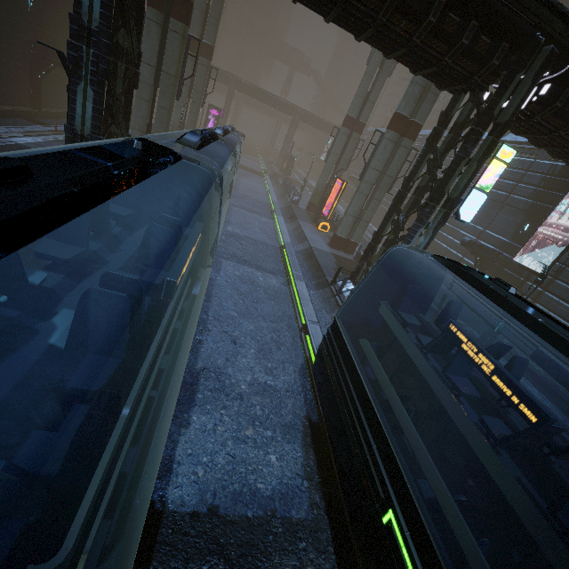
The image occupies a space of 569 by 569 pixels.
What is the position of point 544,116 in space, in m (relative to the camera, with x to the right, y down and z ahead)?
(9.80, -6.31, 10.72)

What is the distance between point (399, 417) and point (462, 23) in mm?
11722

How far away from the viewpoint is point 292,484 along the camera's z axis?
7.15 metres

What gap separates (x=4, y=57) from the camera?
2078 centimetres

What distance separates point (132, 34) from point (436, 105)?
70.2m

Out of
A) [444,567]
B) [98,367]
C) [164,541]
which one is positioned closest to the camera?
[98,367]

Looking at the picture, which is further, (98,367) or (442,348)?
(442,348)

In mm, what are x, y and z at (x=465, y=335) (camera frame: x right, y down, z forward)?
(2914, 823, 4582)

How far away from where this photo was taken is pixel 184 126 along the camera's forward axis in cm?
2708

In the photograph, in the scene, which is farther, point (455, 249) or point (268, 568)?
point (455, 249)

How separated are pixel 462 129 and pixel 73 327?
16.4 metres

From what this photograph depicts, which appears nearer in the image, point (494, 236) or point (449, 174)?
point (449, 174)

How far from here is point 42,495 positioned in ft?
5.75

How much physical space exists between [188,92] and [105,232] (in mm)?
27018

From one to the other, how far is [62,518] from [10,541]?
6.75ft

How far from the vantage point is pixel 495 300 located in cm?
516

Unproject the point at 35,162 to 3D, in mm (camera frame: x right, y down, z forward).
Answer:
(-1971, -966, 2248)

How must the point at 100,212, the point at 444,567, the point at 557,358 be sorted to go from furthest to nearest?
1. the point at 557,358
2. the point at 100,212
3. the point at 444,567

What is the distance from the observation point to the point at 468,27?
889cm

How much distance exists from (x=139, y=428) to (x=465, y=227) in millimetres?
30495

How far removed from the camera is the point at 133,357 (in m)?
5.16

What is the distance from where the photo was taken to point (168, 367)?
4801mm

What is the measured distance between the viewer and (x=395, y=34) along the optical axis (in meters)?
9.40
